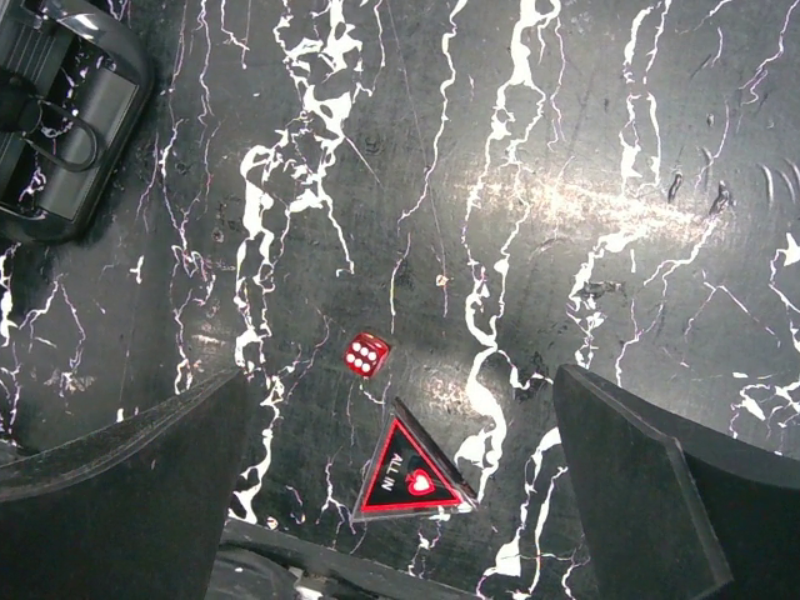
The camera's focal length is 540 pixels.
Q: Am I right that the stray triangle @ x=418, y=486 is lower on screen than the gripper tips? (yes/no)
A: yes
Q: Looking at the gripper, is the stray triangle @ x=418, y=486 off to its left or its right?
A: right
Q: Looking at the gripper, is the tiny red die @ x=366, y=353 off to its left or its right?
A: left
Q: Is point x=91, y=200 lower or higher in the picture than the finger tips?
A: higher
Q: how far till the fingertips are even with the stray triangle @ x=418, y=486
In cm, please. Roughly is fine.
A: roughly 3 cm
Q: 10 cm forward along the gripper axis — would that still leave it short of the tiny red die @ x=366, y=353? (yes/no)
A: no
